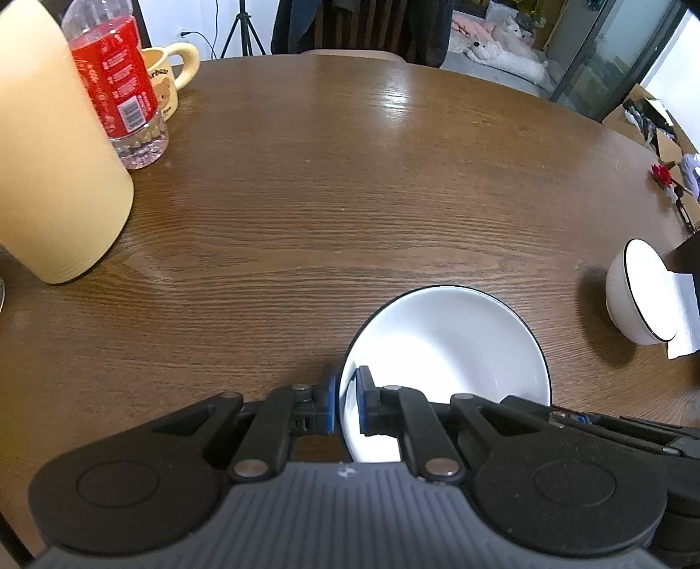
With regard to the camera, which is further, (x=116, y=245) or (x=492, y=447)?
(x=116, y=245)

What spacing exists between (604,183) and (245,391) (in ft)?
1.764

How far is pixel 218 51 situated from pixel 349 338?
1544 mm

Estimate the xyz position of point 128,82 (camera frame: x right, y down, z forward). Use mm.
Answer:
(-182, -172, 180)

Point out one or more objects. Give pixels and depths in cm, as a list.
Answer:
- mug (168, 81): 26.4 cm
- bottle (117, 83): 17.2 cm

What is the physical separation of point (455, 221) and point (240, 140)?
226mm

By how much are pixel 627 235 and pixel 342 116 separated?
412 mm

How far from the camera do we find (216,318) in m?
0.222

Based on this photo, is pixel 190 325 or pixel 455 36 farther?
pixel 455 36

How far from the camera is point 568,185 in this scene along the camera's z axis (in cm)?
33.8

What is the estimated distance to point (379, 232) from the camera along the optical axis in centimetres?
26.7

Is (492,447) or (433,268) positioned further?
(433,268)

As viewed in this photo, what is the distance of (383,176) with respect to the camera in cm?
29.2

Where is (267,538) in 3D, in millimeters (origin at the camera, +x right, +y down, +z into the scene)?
(-13, 39, 39)

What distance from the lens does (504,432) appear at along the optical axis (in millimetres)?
76

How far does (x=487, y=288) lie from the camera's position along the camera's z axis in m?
0.259

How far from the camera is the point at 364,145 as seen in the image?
308 millimetres

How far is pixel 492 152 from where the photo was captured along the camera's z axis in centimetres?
33.5
